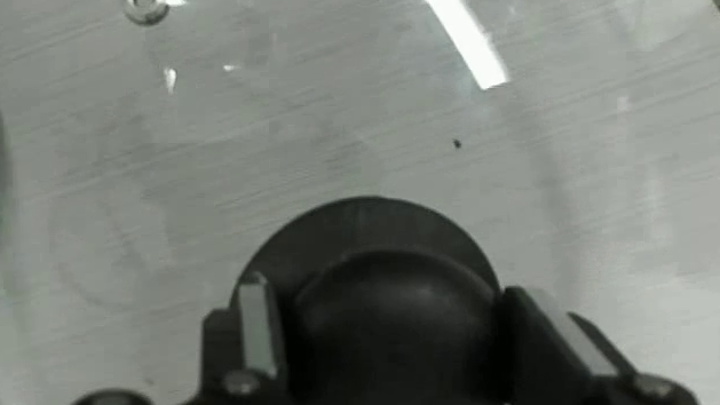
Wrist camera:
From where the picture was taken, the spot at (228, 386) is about 123 millimeters away.
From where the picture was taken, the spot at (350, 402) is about 151 millimeters away.
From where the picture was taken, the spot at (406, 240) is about 161 millimeters away.
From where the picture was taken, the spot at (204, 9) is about 205 millimeters away.
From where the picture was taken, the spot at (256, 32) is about 211 millimeters away.
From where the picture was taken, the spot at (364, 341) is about 150 millimeters away.
